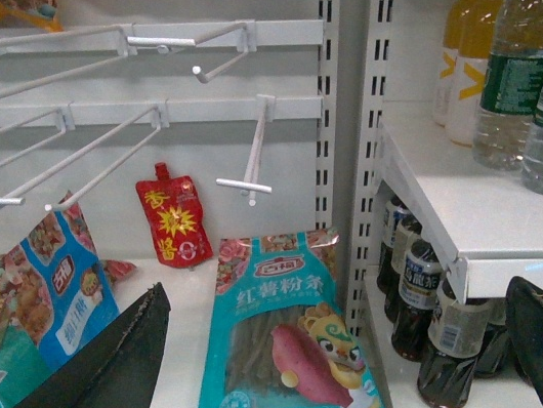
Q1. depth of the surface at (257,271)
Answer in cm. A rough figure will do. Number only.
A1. 63

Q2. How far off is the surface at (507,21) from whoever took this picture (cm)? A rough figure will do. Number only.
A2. 37

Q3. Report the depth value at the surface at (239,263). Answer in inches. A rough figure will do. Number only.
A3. 26

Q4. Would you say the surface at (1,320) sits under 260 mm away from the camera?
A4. No

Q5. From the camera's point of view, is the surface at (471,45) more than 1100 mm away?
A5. No

